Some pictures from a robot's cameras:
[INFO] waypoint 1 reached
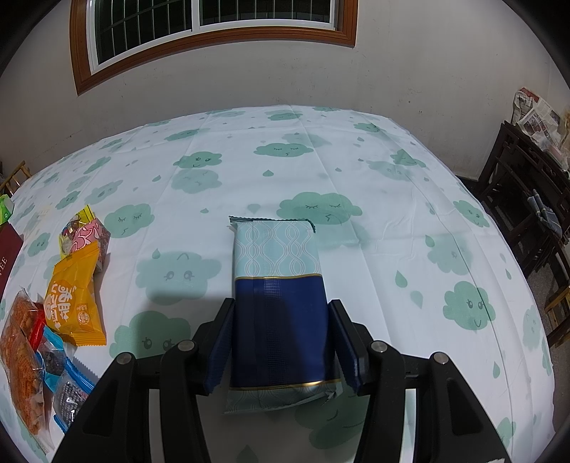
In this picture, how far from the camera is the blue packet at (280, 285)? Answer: Depth: 11.8 centimeters.
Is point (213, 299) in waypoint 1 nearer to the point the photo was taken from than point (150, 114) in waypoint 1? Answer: yes
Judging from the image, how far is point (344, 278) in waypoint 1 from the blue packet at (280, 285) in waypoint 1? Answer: Close to 5.0 centimeters.
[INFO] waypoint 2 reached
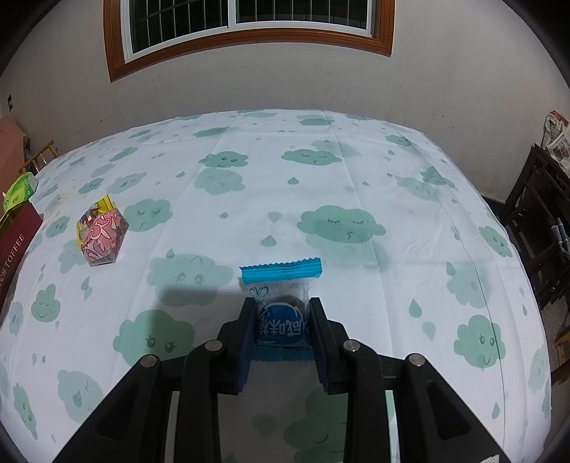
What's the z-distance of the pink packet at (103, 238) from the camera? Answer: Around 14.2 centimeters.
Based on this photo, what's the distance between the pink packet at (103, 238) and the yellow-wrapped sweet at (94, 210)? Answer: The distance is about 5.9 centimeters.
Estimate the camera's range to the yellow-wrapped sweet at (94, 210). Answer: Estimated at 16.6 centimeters.
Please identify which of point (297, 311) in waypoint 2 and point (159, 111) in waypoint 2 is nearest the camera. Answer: Point (297, 311) in waypoint 2, it seems.
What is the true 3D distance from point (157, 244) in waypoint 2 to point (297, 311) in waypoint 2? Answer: Best guess: 13.1 centimeters.
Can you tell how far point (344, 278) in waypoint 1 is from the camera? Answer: 14.2 centimeters or so.
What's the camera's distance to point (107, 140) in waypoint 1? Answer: Its depth is about 37.3 centimeters.
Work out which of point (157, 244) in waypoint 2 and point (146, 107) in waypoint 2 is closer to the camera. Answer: It looks like point (157, 244) in waypoint 2 is nearer.
